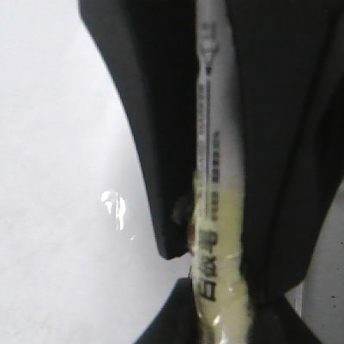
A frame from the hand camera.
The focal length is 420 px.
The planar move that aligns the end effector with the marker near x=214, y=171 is 0.2cm left and 4.5cm up.
